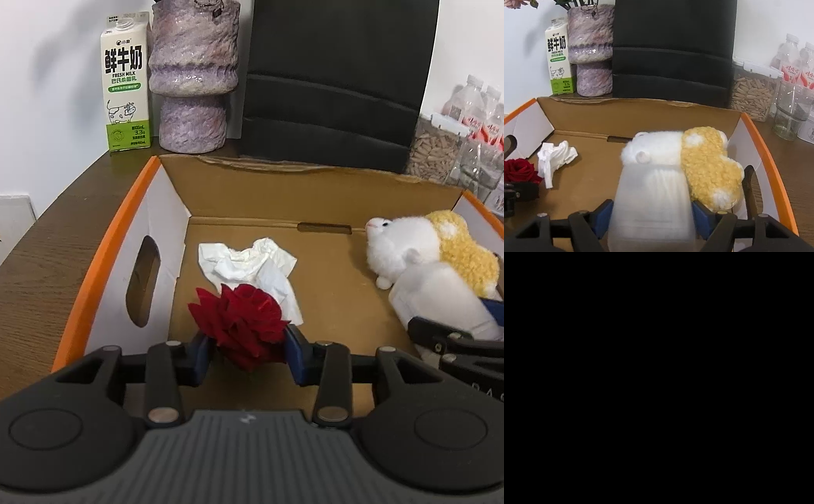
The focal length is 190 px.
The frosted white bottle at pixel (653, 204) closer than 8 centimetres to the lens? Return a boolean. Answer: False
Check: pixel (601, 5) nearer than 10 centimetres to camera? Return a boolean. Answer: False
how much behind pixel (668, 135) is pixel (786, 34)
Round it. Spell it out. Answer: Fifteen centimetres
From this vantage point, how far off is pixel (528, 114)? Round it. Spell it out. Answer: Twenty-five centimetres
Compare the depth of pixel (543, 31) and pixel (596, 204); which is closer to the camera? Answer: Pixel (596, 204)
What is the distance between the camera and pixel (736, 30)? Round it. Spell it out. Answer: Forty centimetres
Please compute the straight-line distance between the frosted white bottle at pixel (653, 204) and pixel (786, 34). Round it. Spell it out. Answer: Fifty-one centimetres
